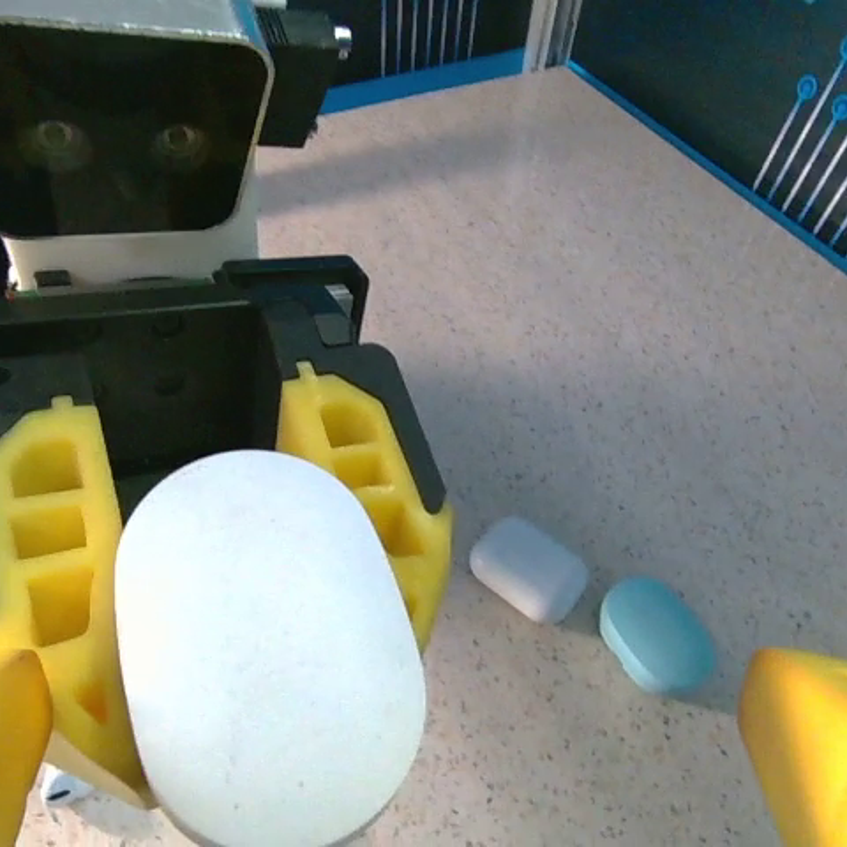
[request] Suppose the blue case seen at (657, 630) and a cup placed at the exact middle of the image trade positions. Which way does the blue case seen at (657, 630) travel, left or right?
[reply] Left.
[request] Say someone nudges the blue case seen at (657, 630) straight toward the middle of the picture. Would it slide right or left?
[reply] Left.
